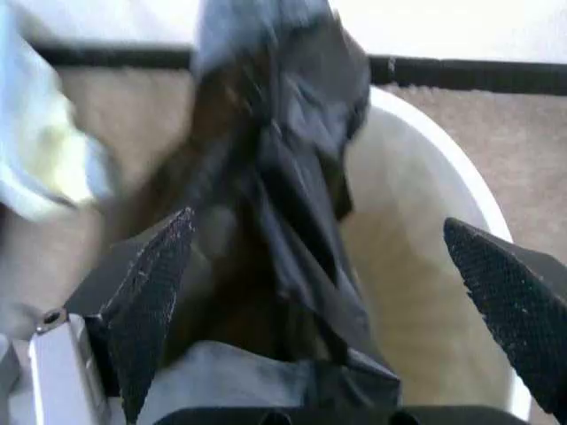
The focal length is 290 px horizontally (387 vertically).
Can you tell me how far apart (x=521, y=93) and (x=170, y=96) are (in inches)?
25.22

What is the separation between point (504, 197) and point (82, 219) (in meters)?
0.731

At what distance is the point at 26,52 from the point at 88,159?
17.3cm

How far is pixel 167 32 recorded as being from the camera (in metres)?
0.522

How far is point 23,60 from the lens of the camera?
0.484 m

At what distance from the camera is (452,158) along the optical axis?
0.213 metres

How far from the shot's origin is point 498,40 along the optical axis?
1.453 feet

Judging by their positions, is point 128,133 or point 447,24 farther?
point 128,133

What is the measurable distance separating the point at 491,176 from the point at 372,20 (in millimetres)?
278

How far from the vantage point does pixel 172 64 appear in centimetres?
56.0

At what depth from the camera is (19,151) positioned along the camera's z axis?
45.3cm

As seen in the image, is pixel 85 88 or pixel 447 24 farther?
pixel 85 88

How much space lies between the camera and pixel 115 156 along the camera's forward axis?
1.760 ft

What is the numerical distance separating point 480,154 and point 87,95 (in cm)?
73.9

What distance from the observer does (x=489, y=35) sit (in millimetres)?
439

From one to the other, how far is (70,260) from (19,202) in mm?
110

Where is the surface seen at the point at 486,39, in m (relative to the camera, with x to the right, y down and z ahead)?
(0.324, -0.206, 0.446)

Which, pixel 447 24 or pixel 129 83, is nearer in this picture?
pixel 447 24

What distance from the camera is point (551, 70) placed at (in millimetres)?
466

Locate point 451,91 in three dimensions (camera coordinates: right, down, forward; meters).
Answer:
(0.310, -0.167, 0.516)

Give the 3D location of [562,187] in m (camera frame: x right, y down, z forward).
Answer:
(0.460, -0.033, 0.463)
